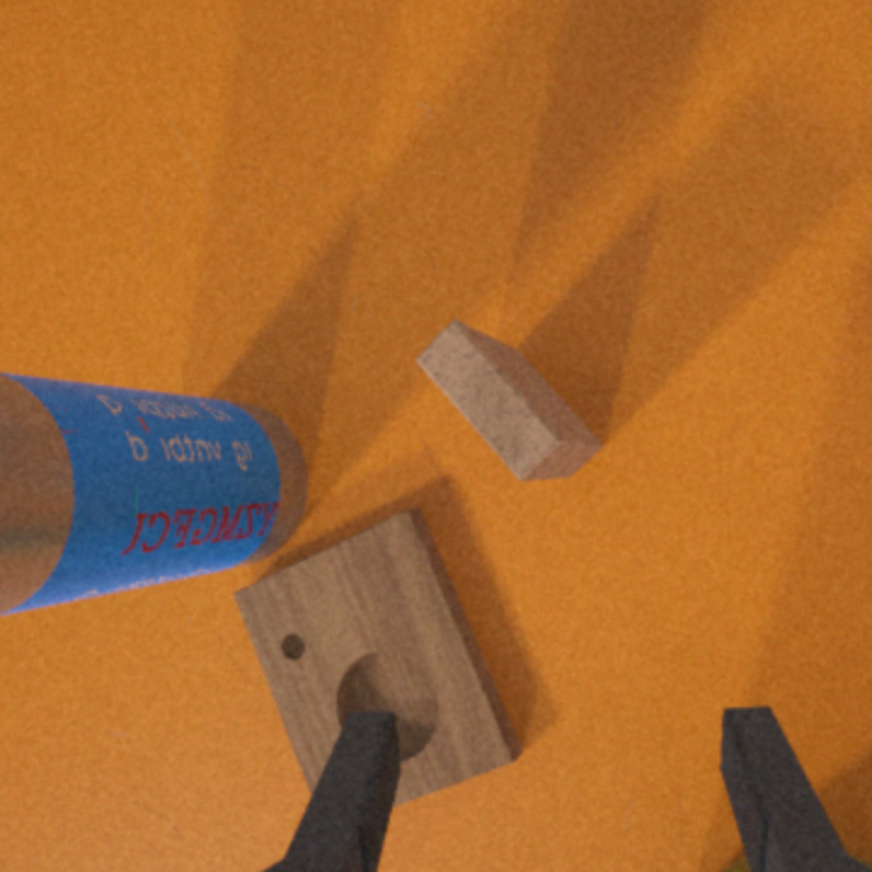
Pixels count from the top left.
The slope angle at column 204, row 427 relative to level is 90 deg.
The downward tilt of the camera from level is 69 deg.
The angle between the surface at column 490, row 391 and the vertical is 90 deg.
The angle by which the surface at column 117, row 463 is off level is 90 deg.
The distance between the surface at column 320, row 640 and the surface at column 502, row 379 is 4 in.
